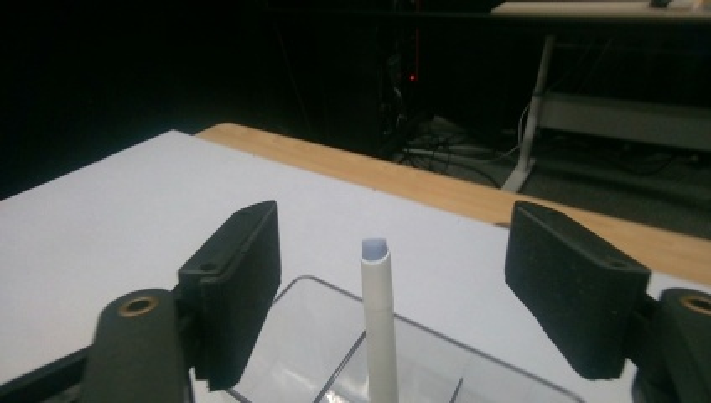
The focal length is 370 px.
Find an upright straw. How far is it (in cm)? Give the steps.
Pixel: (379, 334)
Opposite edges: (364, 321), (392, 320)
Size in pixels = √((392 - 364)² + (321 - 320)²) = 28 px
Physical size ≈ 1.2 cm
Depth = focal length · physical size / size in pixels = 370 · 1.2 / 28 = 15.9 cm
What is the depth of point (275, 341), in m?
0.167
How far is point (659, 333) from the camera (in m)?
0.061
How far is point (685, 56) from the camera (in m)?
1.389
